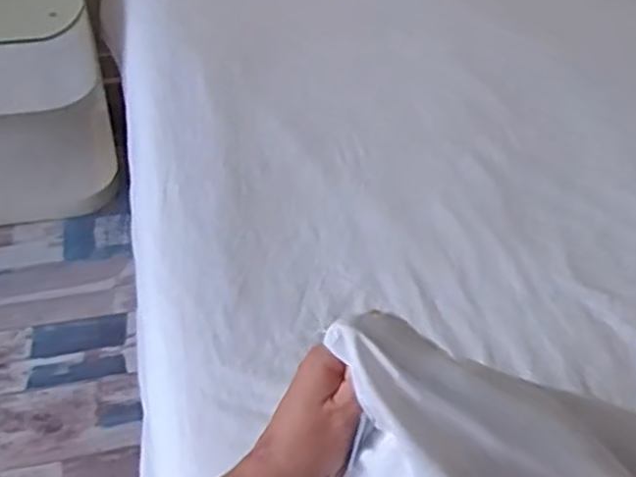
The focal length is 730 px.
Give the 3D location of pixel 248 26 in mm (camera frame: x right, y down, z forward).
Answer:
(-137, -417, 1425)

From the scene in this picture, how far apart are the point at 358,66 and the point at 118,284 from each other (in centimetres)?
76.0

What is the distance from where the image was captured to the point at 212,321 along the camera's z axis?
1.071m

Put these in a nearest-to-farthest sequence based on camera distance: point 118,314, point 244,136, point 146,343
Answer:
point 146,343 → point 244,136 → point 118,314

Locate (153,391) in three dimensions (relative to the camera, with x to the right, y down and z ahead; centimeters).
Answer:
(-23.8, 21.9, 105.3)

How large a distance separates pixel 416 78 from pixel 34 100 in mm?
881

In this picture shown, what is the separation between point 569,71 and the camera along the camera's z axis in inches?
59.47

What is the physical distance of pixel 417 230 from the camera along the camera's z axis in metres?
1.199

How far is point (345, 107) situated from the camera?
4.444 feet

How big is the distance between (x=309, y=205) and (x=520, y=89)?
1.704 ft

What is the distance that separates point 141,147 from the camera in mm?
1403

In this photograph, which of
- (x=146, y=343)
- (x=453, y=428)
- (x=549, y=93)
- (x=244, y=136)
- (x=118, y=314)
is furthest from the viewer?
(x=118, y=314)

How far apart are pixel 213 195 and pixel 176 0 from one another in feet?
1.637

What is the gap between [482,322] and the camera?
1.089 metres

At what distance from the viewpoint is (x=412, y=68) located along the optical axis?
1.463 meters

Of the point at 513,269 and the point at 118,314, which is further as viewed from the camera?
the point at 118,314

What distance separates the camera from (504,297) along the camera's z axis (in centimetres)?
111.0

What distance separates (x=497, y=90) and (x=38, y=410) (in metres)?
1.126

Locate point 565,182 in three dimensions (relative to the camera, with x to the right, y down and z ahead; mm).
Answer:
(422, -97, 1266)

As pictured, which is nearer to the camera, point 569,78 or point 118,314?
point 569,78

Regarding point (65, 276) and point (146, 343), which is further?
point (65, 276)

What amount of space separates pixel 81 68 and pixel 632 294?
47.52 inches

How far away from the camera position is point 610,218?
1.204 meters
